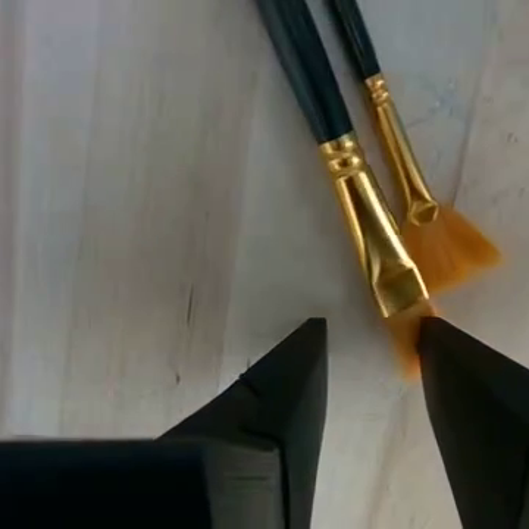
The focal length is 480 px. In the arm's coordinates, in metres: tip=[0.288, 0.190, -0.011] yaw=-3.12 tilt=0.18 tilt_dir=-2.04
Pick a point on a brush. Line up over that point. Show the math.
Brush: pixel (388, 266)
Going straight down, the gripper lands at: (384, 341)
Offset right in the image ~ -0.001 m
Offset up in the image ~ 0.019 m
Image right, in the arm's axes = (cos(yaw), sin(yaw)) = (cos(-3.12), sin(-3.12)) = (-1.000, -0.022)
Image up, in the arm's axes = (-sin(yaw), cos(yaw)) = (0.022, -1.000)
Move = offset right * image right + offset up * image up = -0.001 * (-1.000, -0.022) + 0.019 * (0.022, -1.000) = (0.001, -0.019) m
Target = tip + move = (0.288, 0.190) + (0.001, -0.019) = (0.289, 0.171) m
Distance to move = sqrt(0.001**2 + (-0.019)**2) = 0.019 m
Lined up already (within 0.02 m)? 0.019 < 0.02, so yes
